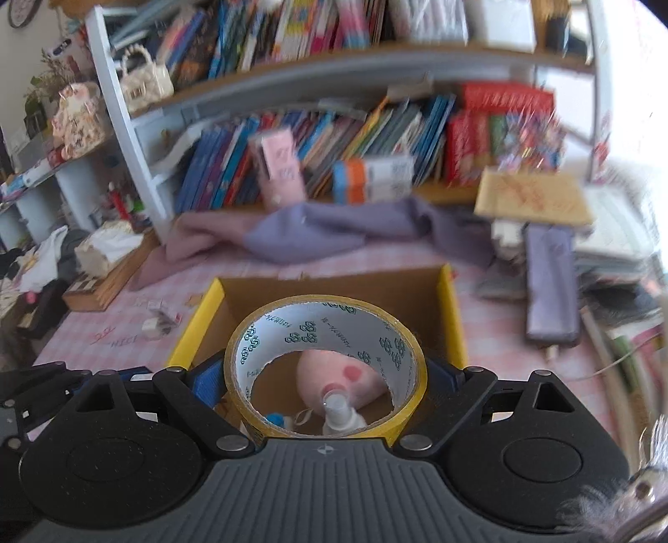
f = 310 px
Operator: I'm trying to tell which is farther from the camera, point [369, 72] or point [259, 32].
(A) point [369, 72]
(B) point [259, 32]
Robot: (A) point [369, 72]
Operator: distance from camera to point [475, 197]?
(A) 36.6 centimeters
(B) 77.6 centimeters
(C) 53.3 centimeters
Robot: (C) 53.3 centimeters
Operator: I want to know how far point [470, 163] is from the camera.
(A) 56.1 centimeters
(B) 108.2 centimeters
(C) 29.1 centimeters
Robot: (A) 56.1 centimeters
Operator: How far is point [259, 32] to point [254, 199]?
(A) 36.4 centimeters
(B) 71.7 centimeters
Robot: (A) 36.4 centimeters
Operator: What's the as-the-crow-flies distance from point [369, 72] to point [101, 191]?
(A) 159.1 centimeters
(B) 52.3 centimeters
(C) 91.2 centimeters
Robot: (C) 91.2 centimeters
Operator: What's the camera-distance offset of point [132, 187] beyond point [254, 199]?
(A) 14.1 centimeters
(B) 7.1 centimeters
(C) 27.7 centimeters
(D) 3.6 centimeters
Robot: (A) 14.1 centimeters
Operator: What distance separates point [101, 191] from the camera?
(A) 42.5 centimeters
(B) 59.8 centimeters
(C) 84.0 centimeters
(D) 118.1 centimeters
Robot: (C) 84.0 centimeters
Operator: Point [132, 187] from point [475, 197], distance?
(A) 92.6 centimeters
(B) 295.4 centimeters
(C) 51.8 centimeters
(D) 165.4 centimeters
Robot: (A) 92.6 centimeters
